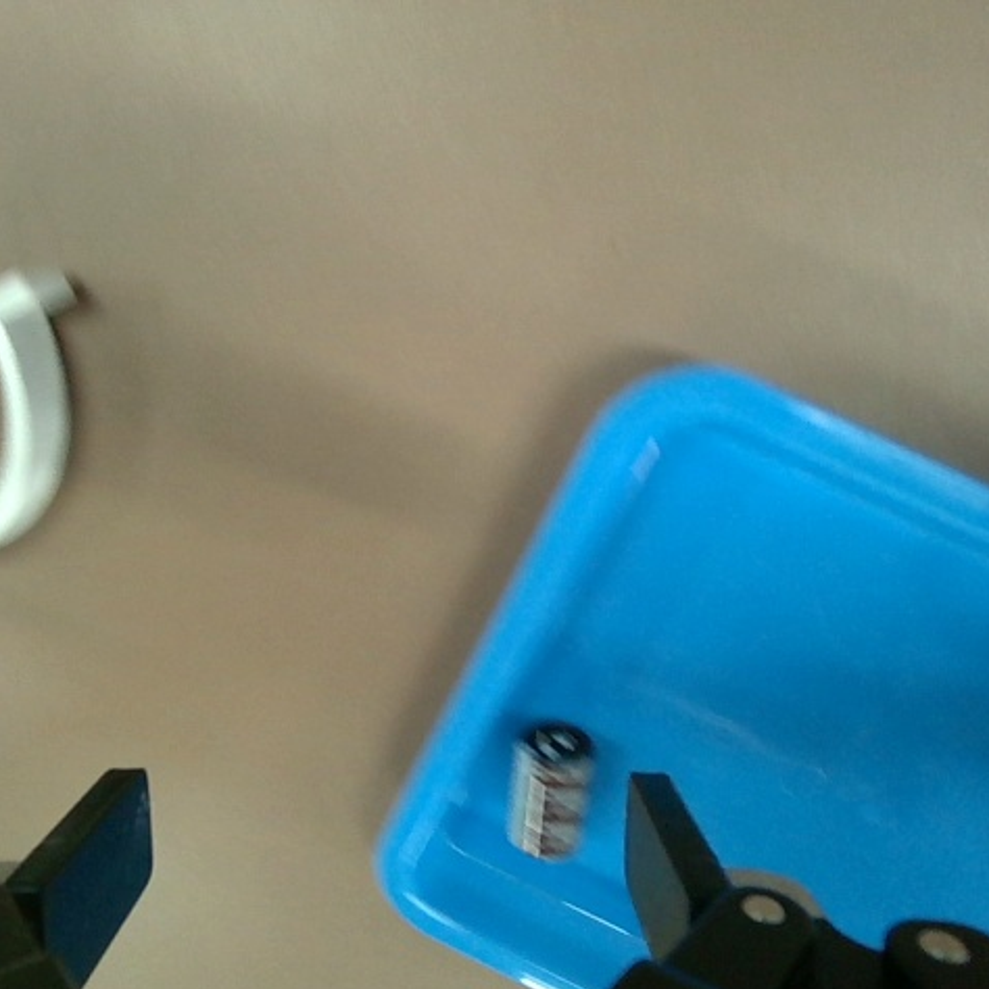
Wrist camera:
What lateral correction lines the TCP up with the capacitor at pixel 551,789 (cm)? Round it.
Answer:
right: 5
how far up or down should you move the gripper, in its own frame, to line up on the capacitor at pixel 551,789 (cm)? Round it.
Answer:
down: 6
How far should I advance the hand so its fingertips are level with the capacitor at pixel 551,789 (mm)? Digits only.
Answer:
137
